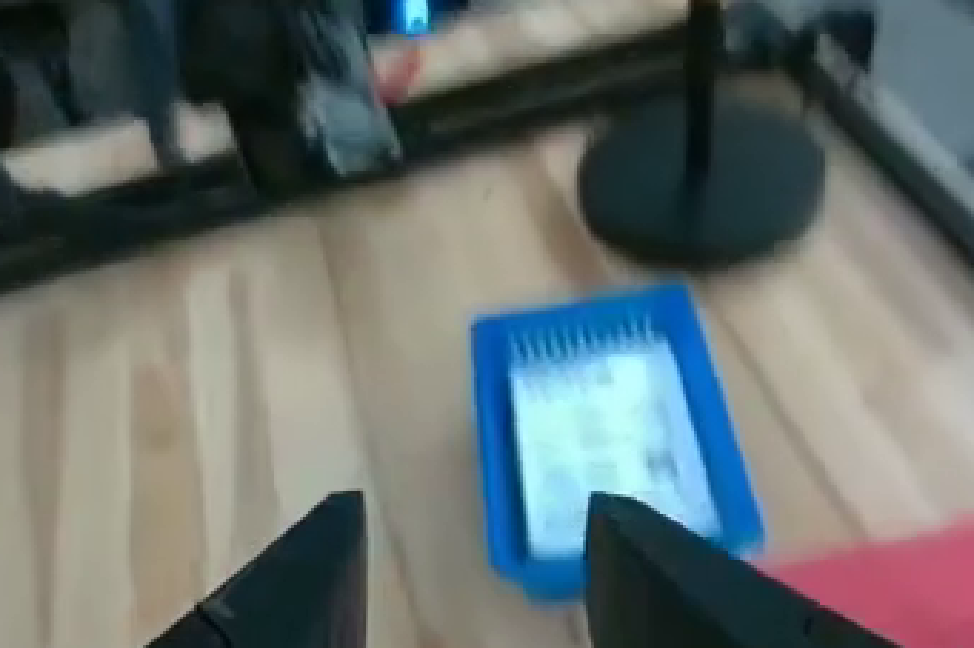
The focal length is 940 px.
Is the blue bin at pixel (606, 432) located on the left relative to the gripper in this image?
Nope

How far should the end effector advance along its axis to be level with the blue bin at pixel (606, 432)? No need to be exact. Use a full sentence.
The gripper's remaining advance to be level with the blue bin at pixel (606, 432) is 32 cm.

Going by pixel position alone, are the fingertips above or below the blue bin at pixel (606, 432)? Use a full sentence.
In the photo, the fingertips are below the blue bin at pixel (606, 432).

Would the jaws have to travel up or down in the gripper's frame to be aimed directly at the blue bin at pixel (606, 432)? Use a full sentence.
In gripper coordinates, the vertical direction toward the blue bin at pixel (606, 432) is down.

